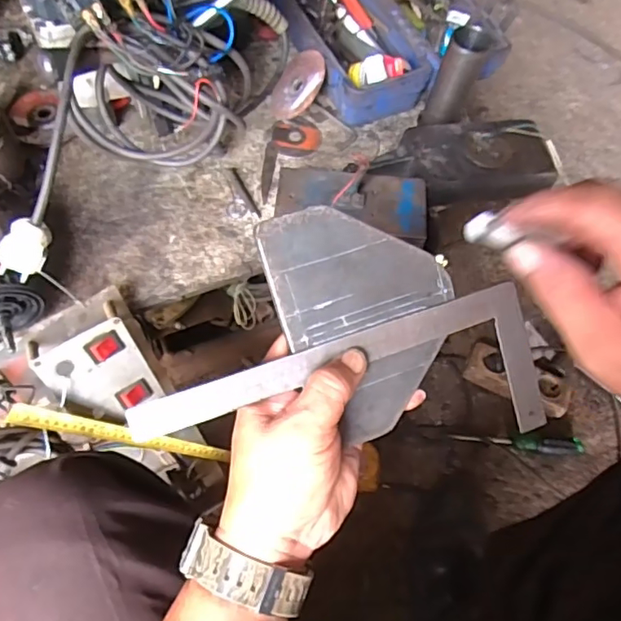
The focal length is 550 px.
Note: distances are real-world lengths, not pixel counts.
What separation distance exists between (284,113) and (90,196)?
10.15 inches

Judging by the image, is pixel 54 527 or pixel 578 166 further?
pixel 578 166

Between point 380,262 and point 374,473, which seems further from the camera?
point 374,473

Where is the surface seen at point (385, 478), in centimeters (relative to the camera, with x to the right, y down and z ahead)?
(11.0, 24.5, 80.0)

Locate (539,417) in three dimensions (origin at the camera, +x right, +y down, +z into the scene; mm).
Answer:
(148, 70, 356)

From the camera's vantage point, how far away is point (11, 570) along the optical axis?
31.4cm

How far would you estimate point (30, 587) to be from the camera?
31.3 centimetres

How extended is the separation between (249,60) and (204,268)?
1.097 ft

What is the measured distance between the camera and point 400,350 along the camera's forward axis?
33.1 centimetres

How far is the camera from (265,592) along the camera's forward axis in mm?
289

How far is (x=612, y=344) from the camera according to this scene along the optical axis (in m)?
0.246

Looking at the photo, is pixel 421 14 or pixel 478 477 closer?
pixel 421 14

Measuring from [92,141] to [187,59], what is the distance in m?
0.119

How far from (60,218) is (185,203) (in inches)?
5.34

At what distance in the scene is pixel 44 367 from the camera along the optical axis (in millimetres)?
505

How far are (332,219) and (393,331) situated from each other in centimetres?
7.6

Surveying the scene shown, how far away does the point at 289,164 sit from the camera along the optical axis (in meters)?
0.672

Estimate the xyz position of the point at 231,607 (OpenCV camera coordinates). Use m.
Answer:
(-0.041, 0.153, 0.284)

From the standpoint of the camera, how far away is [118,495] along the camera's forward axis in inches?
14.10

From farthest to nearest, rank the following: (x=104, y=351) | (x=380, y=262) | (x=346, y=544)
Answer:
(x=346, y=544), (x=104, y=351), (x=380, y=262)

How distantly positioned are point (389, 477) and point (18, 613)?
0.571 meters

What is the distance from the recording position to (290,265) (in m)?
0.316

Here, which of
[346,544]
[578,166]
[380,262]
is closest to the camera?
[380,262]
